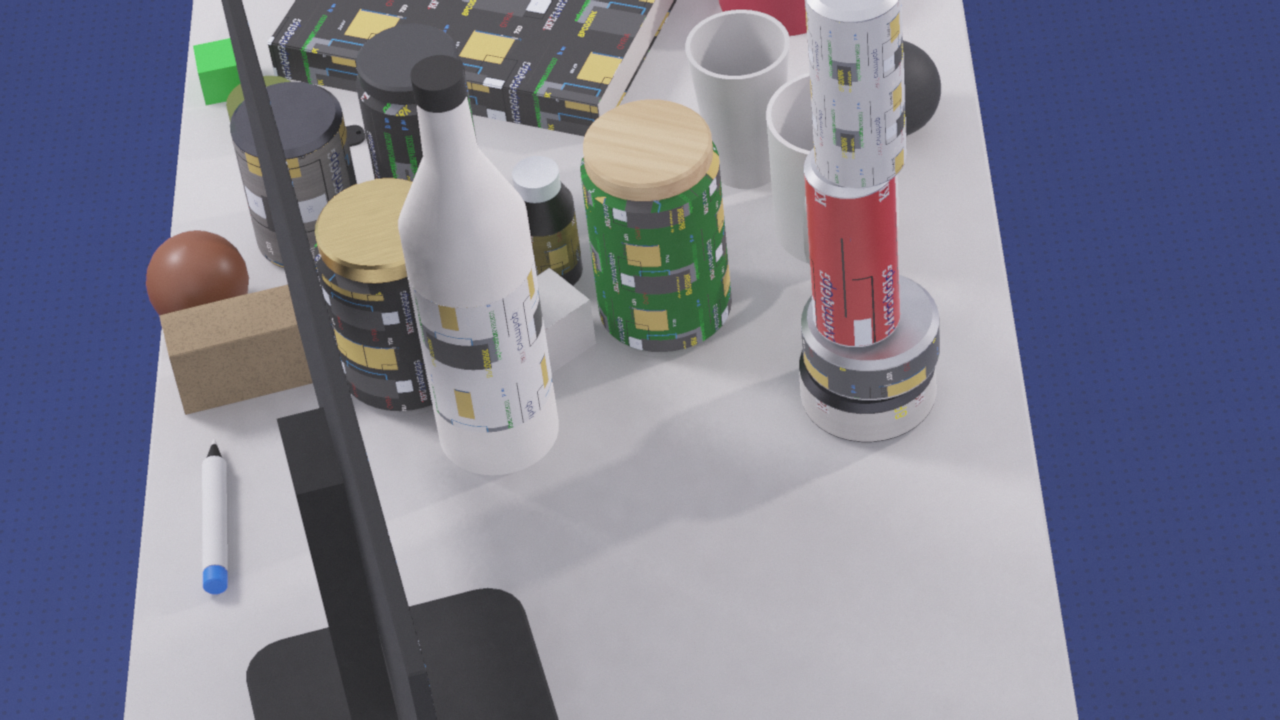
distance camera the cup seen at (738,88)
Looks like 2.05 m.
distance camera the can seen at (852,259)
Looks like 1.86 m.
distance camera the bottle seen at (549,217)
Looks like 2.03 m.
